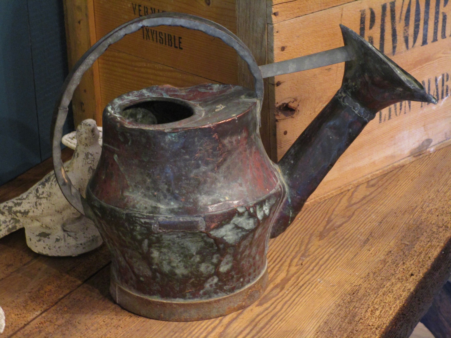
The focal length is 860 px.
Tell me the distance from the camera to the copper watering can located at (209, 175). Report lengths in cm. Leave out the unit.
Answer: 110.5
Is the separation between the watering can spout located at (342, 122) and the camera under 55 cm?
Answer: no
In this image, is the watering can handle located at (103, 47) over 200 cm away from the camera?
Answer: no
Okay, the watering can opening located at (158, 111) versus point (8, 97): which one's closer to the camera?
Answer: watering can opening located at (158, 111)
How far is point (365, 209) beyond the watering can base located at (188, 306) as seen from the camera in cm? Leave out the unit.
Answer: 26.8
For this image, determine the depth of point (175, 174). Report lengths in cm. Leave out the unit.
Answer: 109.5
For this image, determine the depth of point (156, 201). Report lengths in cm. Leave out the unit.
Answer: 109.7
How far apart are the watering can spout located at (342, 122) and the watering can base located at (188, 306) in real space, point to point in cm? Leave out the unit.
Answer: 33.3
